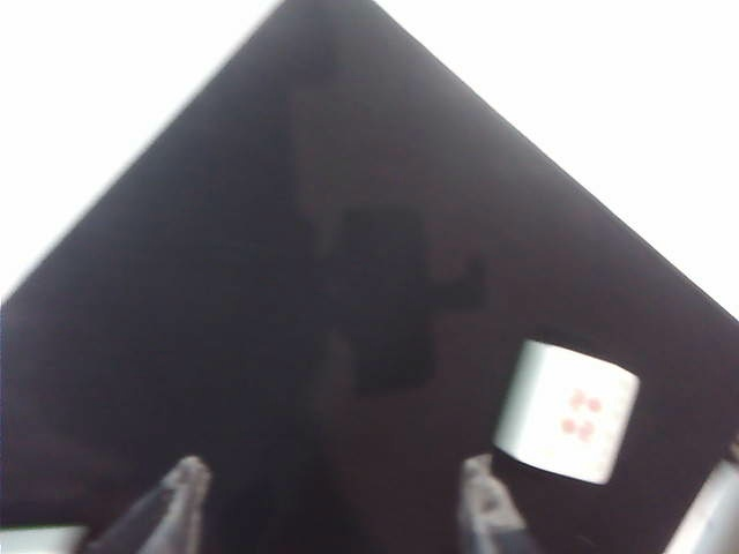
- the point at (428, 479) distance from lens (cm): 20.3
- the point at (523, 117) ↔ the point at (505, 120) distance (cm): 1.0
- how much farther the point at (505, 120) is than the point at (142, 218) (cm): 3.4
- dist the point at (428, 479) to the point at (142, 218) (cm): 14.2
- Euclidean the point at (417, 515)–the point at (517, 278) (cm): 10.0
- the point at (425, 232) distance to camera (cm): 20.4
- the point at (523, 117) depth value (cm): 21.7
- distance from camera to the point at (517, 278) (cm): 21.3
